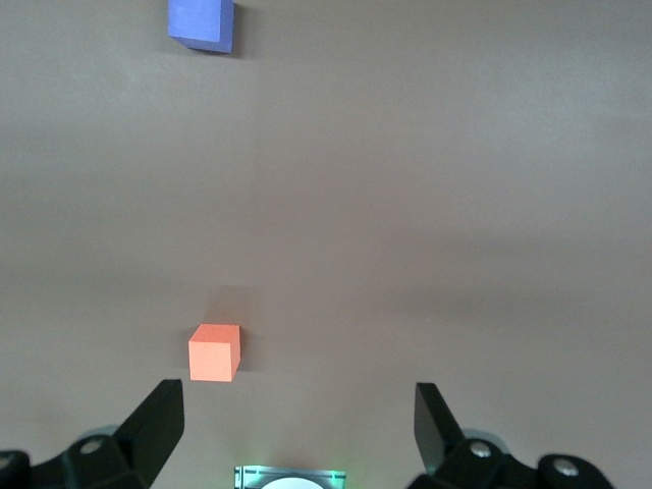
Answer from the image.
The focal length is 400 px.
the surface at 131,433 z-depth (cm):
11.3
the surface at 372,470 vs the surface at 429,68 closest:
surface at 429,68
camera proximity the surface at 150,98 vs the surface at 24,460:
surface at 24,460
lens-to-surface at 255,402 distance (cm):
64.9
